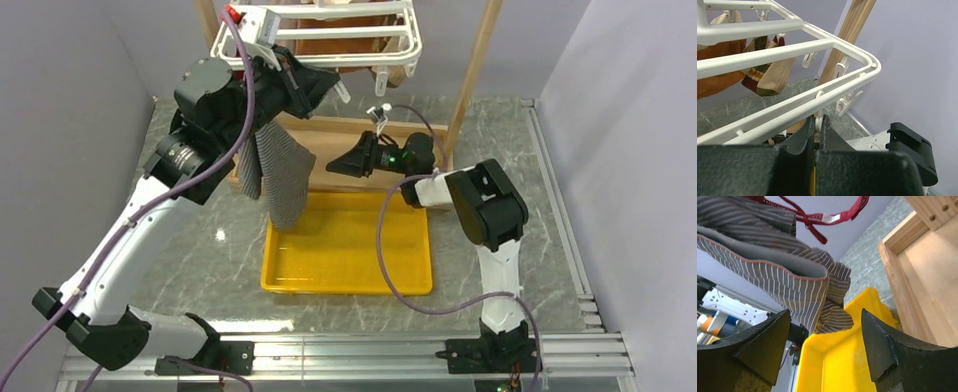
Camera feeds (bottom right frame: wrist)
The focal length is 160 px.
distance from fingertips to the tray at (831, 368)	26.6 centimeters
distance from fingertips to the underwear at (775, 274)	7.0 centimeters
